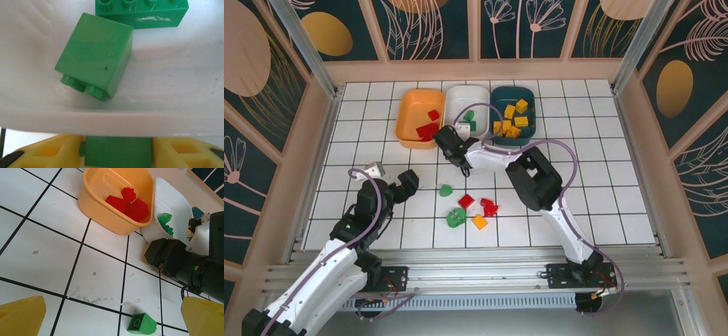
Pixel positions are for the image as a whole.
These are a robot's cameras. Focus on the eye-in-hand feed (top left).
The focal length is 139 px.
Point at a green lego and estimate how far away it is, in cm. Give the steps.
Location: (117, 151)
Edges: (79, 151), (151, 153)
Size in the image = √((151 - 79)² + (153 - 151)²) = 72 px
Real size ≈ 3.9 cm
Distance from the camera = focal length · real size / size in the image = 139 · 3.9 / 72 = 7.5 cm
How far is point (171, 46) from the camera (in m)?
0.11
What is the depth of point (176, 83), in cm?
10.0
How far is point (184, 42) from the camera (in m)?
0.11
